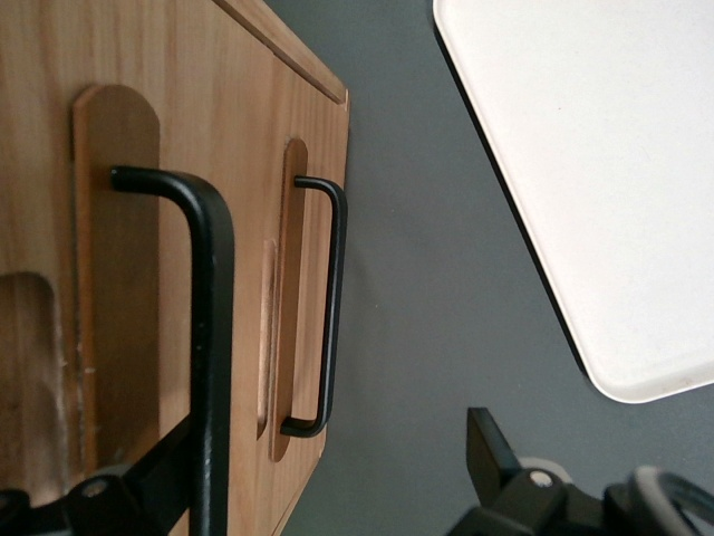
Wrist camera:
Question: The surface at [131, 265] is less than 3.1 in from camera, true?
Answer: no

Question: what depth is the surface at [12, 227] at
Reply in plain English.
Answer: Relative to the camera, the surface at [12, 227] sits at a depth of 4.1 in.

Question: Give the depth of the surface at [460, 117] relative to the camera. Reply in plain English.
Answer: The surface at [460, 117] appears at a camera distance of 14.1 in.

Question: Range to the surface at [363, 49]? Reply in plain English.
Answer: The depth of the surface at [363, 49] is 14.4 in.

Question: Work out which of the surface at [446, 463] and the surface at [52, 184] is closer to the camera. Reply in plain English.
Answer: When the surface at [446, 463] and the surface at [52, 184] are compared by distance to the camera, the closer is the surface at [52, 184].

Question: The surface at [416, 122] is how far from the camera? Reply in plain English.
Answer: Seen from the camera, the surface at [416, 122] lies at a depth of 14.4 in.

